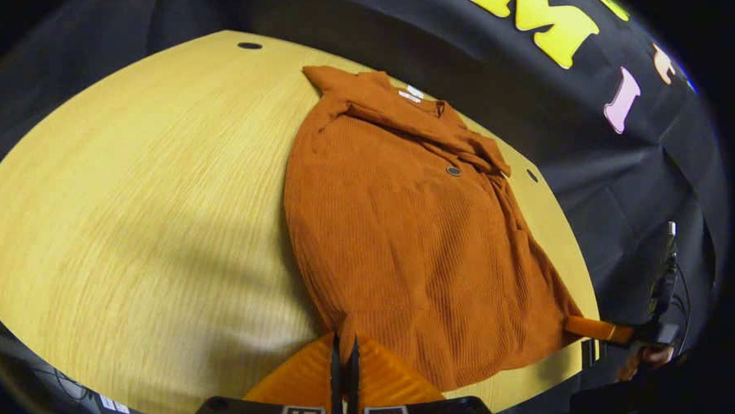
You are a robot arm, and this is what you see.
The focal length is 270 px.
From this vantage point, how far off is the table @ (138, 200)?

14.4 centimeters.

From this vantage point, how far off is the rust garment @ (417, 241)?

24.5 centimeters.

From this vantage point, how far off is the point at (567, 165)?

76.4 centimeters.

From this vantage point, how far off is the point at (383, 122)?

36.6 centimeters.

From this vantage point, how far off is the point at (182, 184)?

17.3 centimeters.

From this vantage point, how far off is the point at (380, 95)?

40.3 centimeters.

